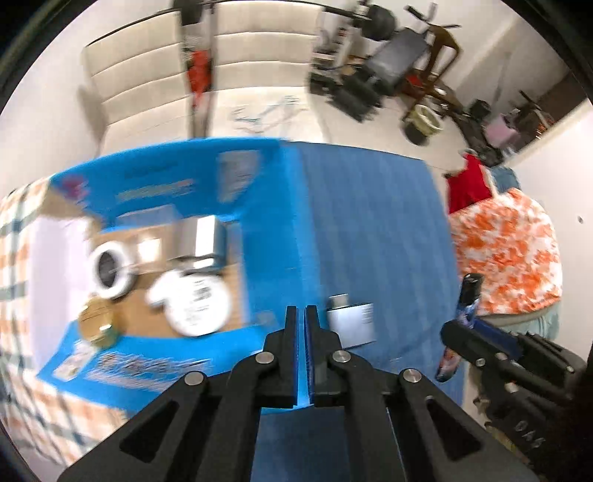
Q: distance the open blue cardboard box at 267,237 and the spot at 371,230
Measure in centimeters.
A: 17.7
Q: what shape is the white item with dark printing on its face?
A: It's round, like a flat disc.
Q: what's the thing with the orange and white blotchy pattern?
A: It's a piece of patterned fabric draped over something.
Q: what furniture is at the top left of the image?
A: cream padded chairs
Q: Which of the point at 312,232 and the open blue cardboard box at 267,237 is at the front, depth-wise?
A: open blue cardboard box at 267,237
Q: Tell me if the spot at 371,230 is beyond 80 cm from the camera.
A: no
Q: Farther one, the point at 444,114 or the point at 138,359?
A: point at 444,114
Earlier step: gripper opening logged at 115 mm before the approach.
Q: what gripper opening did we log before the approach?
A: The logged gripper opening was 115 mm.
